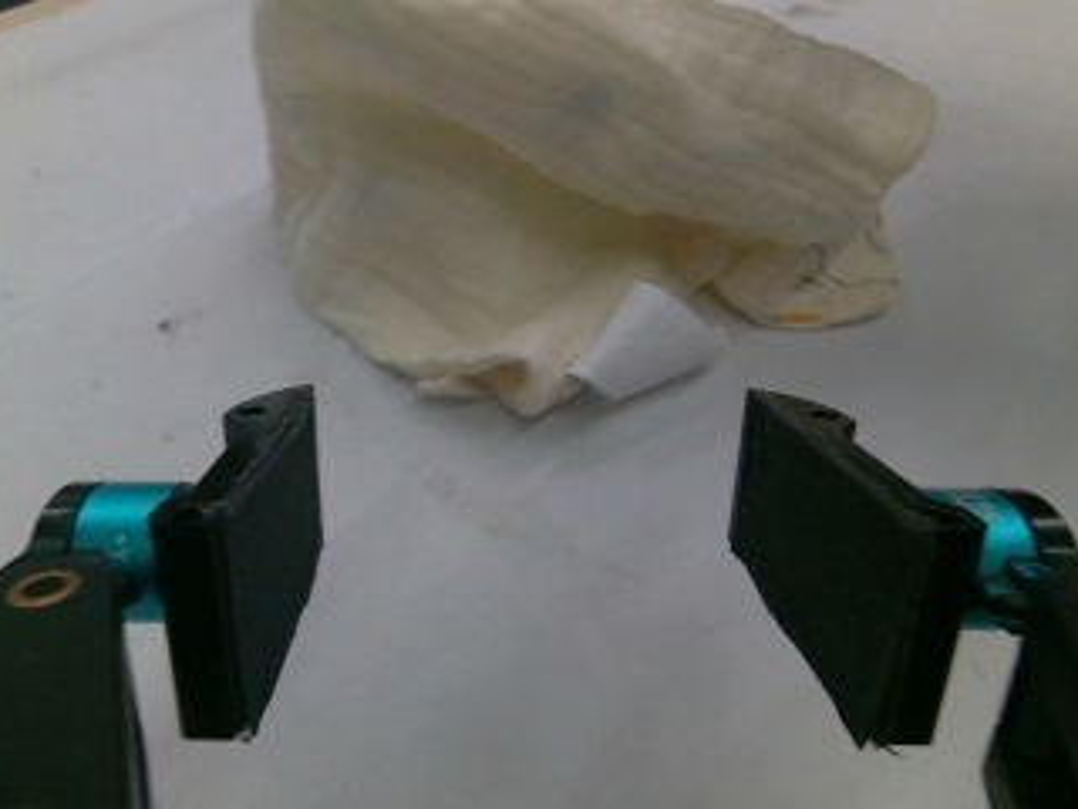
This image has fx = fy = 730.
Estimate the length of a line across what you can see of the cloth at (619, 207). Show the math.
Physical span ≈ 17.1 cm
Edges: (277, 207), (877, 207)
Span in the image = 877 − 277 = 600 px
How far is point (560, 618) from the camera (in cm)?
16.0
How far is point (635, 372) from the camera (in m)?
0.192
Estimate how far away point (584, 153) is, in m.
0.175
